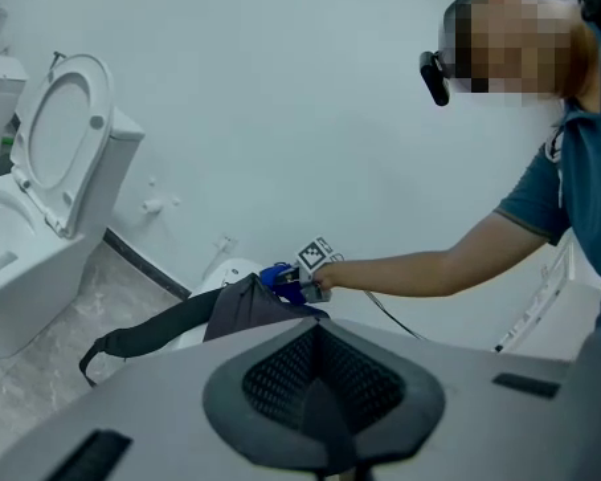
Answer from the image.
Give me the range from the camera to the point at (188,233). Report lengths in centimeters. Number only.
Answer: 89.6
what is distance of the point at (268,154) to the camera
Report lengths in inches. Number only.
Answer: 30.6
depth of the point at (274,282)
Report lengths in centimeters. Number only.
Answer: 54.8
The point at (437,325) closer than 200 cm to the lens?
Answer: Yes.
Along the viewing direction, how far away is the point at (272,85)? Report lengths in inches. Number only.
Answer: 26.3
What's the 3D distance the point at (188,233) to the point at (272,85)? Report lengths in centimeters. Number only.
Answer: 75.9
